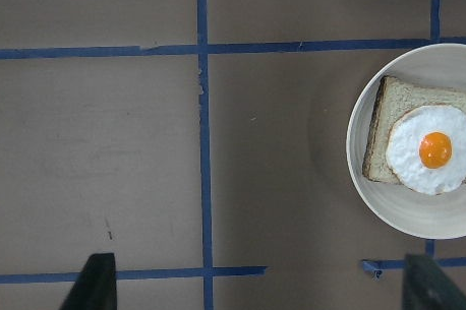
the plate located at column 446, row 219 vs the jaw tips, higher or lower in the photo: higher
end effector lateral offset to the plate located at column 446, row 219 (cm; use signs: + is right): 22.1
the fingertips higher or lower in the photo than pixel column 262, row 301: higher
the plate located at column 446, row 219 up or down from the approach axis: down
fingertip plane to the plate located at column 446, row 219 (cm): 32.3
